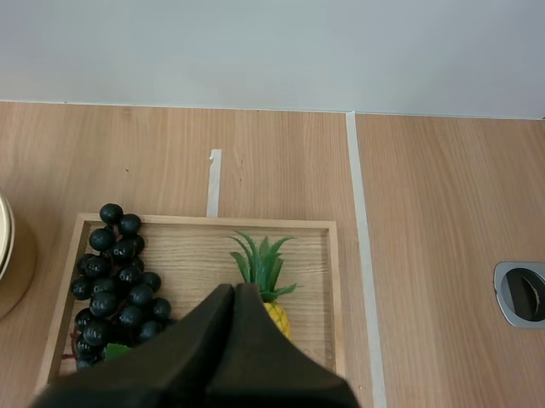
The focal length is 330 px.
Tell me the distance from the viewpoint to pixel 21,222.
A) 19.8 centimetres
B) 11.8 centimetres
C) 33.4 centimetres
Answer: C)
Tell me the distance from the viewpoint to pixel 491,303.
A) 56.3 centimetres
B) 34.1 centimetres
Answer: B)
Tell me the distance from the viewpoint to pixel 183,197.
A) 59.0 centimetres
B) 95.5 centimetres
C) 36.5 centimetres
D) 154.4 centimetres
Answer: C)
